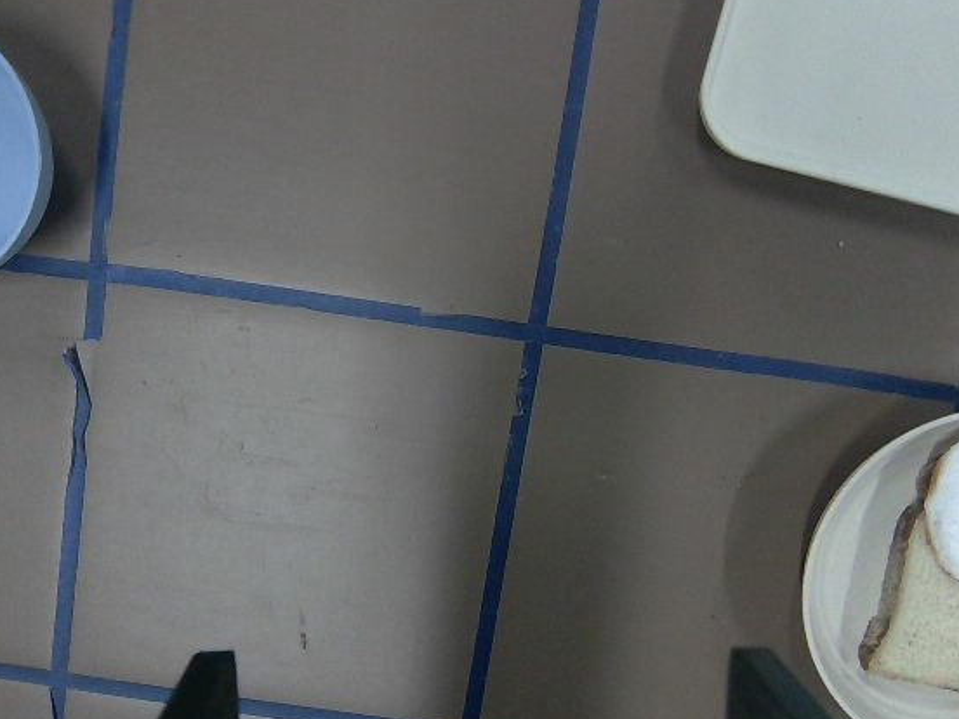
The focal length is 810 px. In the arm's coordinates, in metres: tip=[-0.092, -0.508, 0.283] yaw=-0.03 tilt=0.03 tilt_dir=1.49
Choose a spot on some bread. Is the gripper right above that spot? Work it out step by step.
Bread: pixel (912, 643)
Going straight down, the gripper lands at: (438, 443)
Gap right in the picture ≈ 0.258 m
Gap up in the picture ≈ -0.113 m
Picture right, in the arm's axes = (cos(yaw), sin(yaw)) = (cos(-0.03), sin(-0.03)) = (1.000, -0.030)
Picture up, in the arm's axes = (-sin(yaw), cos(yaw)) = (0.030, 1.000)
Move = gap right × picture right + gap up × picture up = 0.258 × (1.000, -0.030) + (-0.113) × (0.030, 1.000) = (0.255, -0.121) m
Goal = tip + move = (-0.092, -0.508) + (0.255, -0.121) = (0.163, -0.629) m
Distance to move = √(0.255² + (-0.121)²) = 0.282 m
Lined up (within 0.02 m)? 0.282 ≥ 0.02, so no
